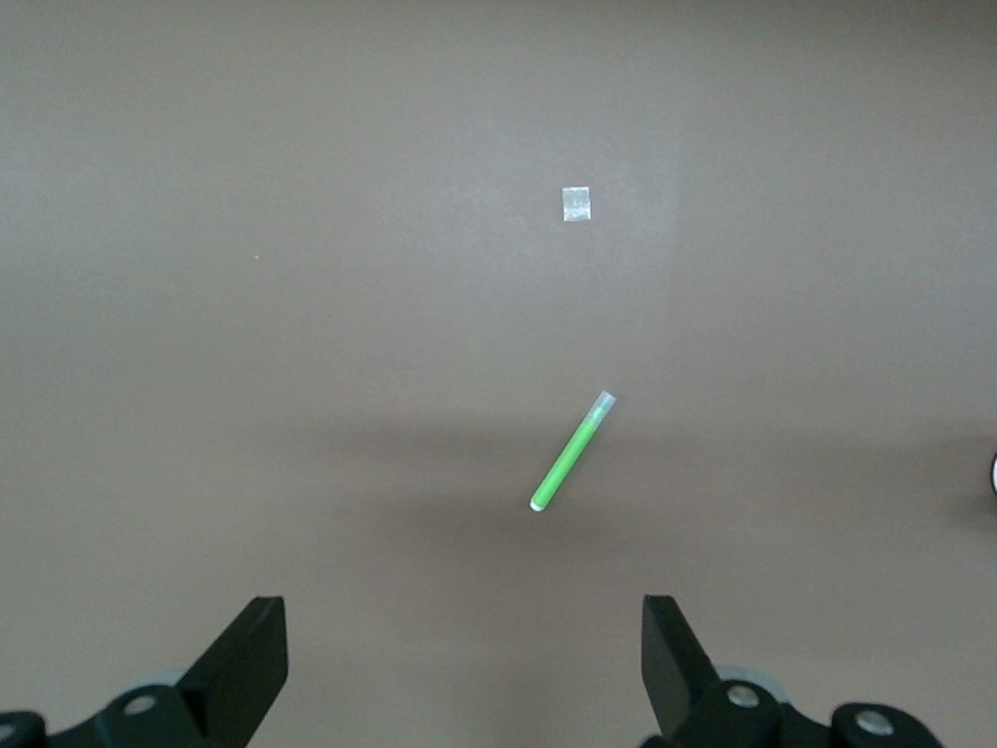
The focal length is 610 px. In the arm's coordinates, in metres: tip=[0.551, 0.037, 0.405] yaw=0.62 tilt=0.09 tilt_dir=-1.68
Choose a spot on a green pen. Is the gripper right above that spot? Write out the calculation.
Green pen: pixel (572, 452)
Going straight down, the gripper lands at: (517, 380)
Gap right in the image ≈ 0.051 m
Gap up in the image ≈ -0.067 m
Image right, in the arm's axes = (cos(yaw), sin(yaw)) = (cos(0.62), sin(0.62)) = (0.814, 0.581)
Image up, in the arm's axes = (-sin(yaw), cos(yaw)) = (-0.581, 0.814)
Move = gap right * image right + gap up * image up = 0.051 * (0.814, 0.581) + (-0.067) * (-0.581, 0.814) = (0.080, -0.025) m
New position = tip + move = (0.551, 0.037) + (0.080, -0.025) = (0.631, 0.012) m
Distance to move = sqrt(0.080^2 + (-0.025)^2) = 0.084 m
Lined up (within 0.02 m)? 0.084 >= 0.02, so no
